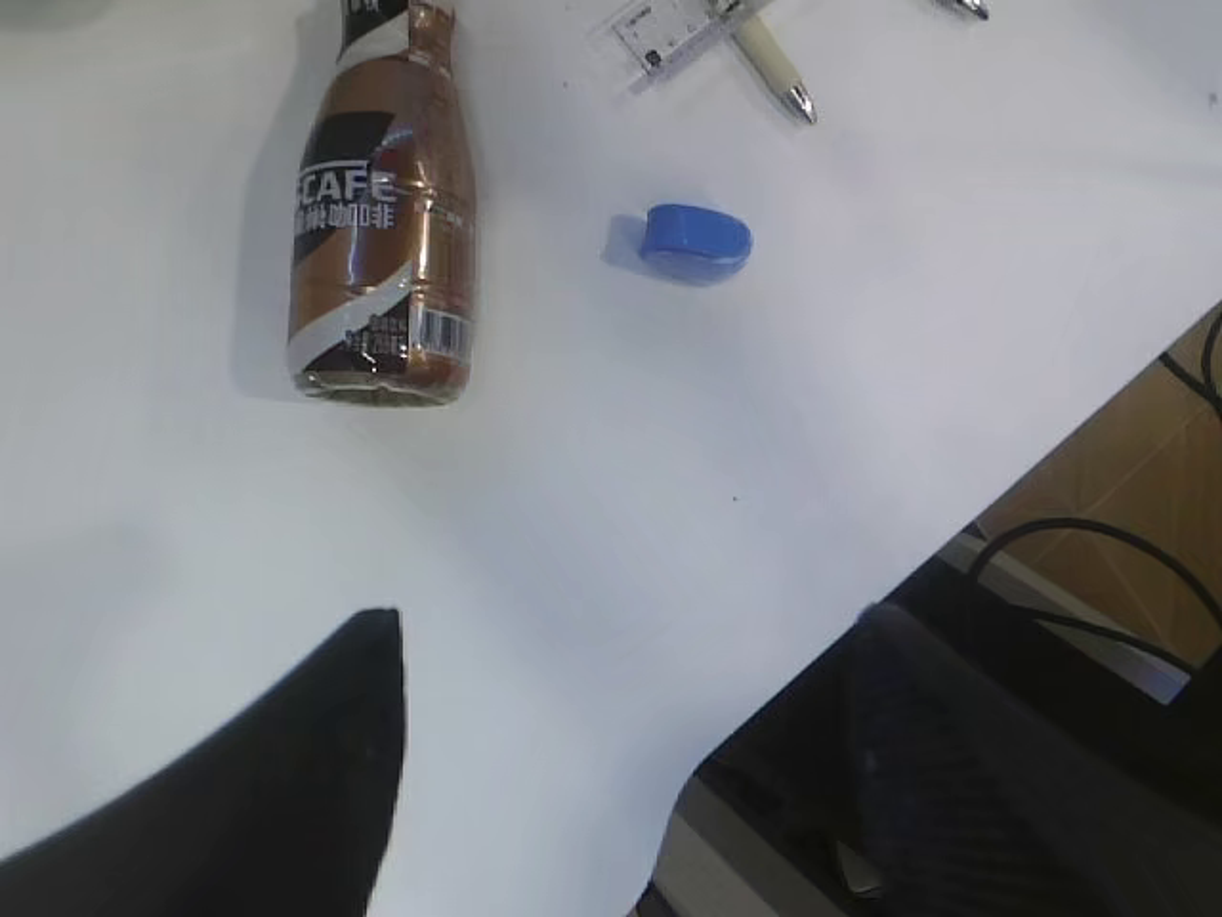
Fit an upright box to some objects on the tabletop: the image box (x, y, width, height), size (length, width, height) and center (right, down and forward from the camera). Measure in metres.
1. blue bottle cap: [640, 204, 112, 81]; [0.036, 0.021, 0.037]; [0.029, -0.078, 0.349] m

